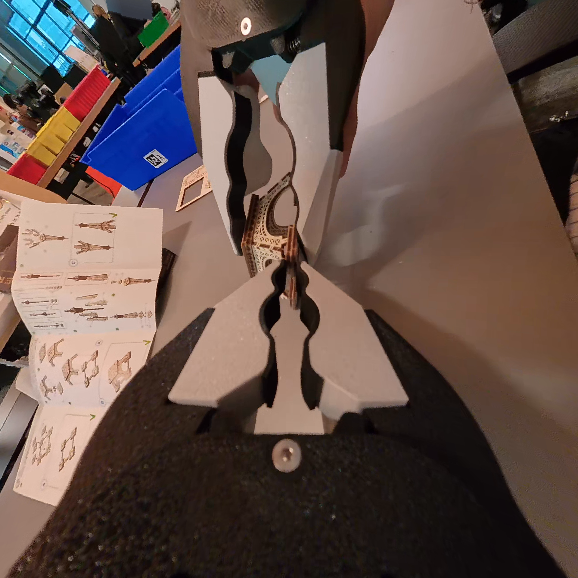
1. Which one's further back, the point at (401,402) or the point at (515,281)?
the point at (515,281)
2. For this photo, is the point at (260,215) or the point at (391,63) closer to the camera?
the point at (260,215)
3. Which of the two, the point at (536,29) or the point at (314,24), is further from the camera?
the point at (536,29)
4. What's the camera depth reading for the point at (198,493)?
45 mm
5. Distance between the point at (198,493) and the point at (314,24) please
163 mm
6. So how far is the point at (401,402) from the point at (391,63)?
383 mm
7. If you measured straight from the point at (536,29) to the point at (515,281) with a ruler, what would you get?
298 mm
